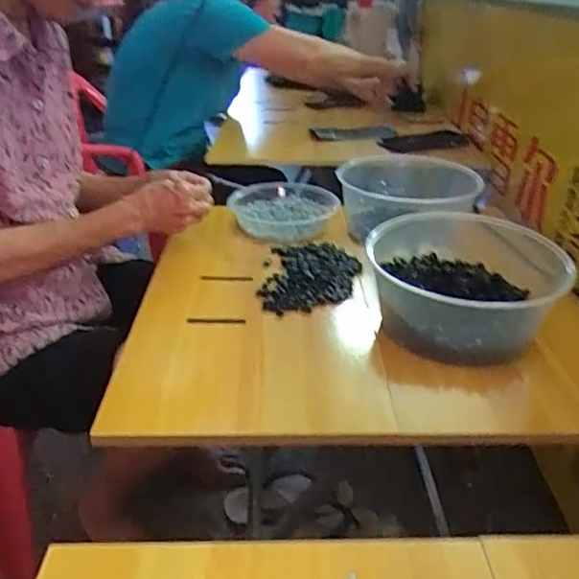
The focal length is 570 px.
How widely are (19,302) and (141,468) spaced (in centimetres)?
52.6

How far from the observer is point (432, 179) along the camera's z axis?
1.16 m

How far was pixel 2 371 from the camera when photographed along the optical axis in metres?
0.77

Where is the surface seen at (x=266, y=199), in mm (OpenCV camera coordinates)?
(-42, -166, 1053)

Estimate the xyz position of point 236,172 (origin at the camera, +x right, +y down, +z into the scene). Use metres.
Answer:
(-0.116, -0.255, 1.237)

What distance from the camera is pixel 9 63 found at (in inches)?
28.19

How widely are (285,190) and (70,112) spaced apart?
0.39m

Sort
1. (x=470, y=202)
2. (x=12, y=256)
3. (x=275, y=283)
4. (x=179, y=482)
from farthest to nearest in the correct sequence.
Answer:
(x=179, y=482)
(x=470, y=202)
(x=275, y=283)
(x=12, y=256)

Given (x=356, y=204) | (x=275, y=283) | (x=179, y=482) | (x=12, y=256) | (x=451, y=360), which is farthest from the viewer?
(x=179, y=482)

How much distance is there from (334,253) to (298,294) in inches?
5.63

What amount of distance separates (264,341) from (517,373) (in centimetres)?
31.0

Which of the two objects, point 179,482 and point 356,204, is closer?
point 356,204

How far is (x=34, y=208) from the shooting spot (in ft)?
2.65

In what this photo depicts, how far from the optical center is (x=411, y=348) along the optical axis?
0.67 metres

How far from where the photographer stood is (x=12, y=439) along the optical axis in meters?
0.82

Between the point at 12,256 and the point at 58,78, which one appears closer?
the point at 12,256

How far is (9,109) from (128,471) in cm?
75.2

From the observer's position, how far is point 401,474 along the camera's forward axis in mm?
1063

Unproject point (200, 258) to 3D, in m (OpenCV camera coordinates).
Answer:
(-0.137, -0.048, 0.876)

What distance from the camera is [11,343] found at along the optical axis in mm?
768

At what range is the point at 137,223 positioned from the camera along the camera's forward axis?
0.81 metres

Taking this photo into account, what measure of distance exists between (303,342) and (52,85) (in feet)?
1.73

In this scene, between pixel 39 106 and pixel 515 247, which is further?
pixel 515 247
